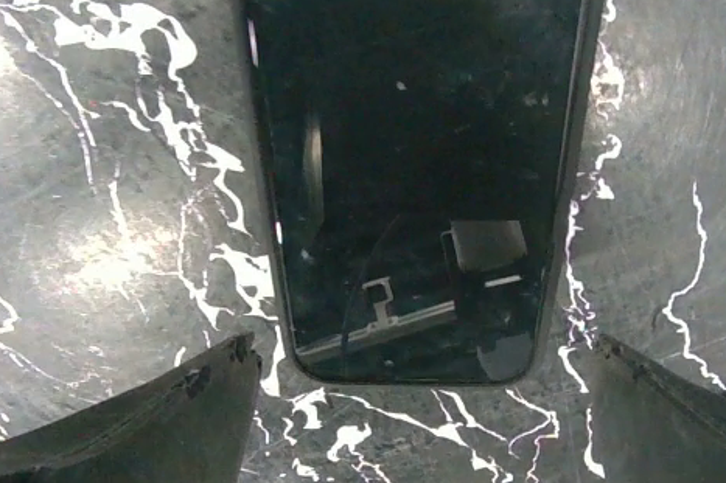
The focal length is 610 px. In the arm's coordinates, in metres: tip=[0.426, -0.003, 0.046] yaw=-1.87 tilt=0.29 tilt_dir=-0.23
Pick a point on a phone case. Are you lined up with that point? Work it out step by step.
Phone case: pixel (418, 120)
Where the gripper would land: (422, 298)
Error right in the image ≈ -0.001 m
Error up in the image ≈ 0.049 m
Image right, in the arm's axes = (cos(yaw), sin(yaw)) = (cos(-1.87), sin(-1.87)) = (-0.295, -0.956)
Image up, in the arm's axes = (-sin(yaw), cos(yaw)) = (0.956, -0.295)
Move = error right × image right + error up × image up = -0.001 × (-0.295, -0.956) + 0.049 × (0.956, -0.295) = (0.047, -0.013) m
Target = tip + move = (0.426, -0.003) + (0.047, -0.013) = (0.473, -0.016) m
Distance to move = √(0.047² + (-0.013)²) = 0.049 m
Lined up (within 0.02 m)? 0.049 ≥ 0.02, so no
